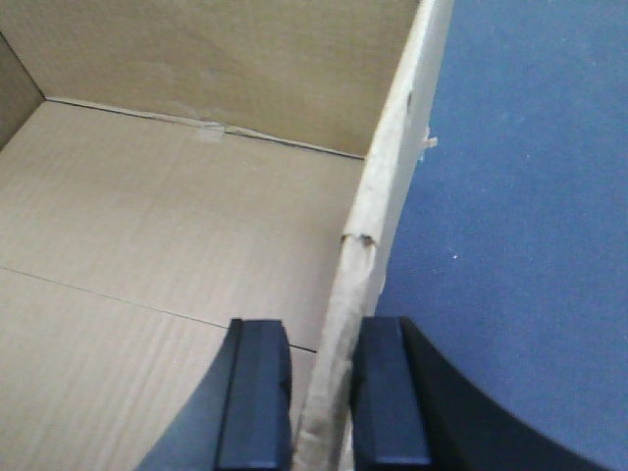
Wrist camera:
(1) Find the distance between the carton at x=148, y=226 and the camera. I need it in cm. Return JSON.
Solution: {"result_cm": 34}
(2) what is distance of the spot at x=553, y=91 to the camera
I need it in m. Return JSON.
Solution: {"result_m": 0.49}
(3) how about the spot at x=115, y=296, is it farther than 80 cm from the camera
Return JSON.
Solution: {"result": false}
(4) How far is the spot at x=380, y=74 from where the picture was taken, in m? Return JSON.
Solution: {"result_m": 0.29}
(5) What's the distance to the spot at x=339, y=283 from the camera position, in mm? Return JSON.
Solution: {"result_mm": 104}
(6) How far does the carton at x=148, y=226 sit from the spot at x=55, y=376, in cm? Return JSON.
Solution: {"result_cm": 11}
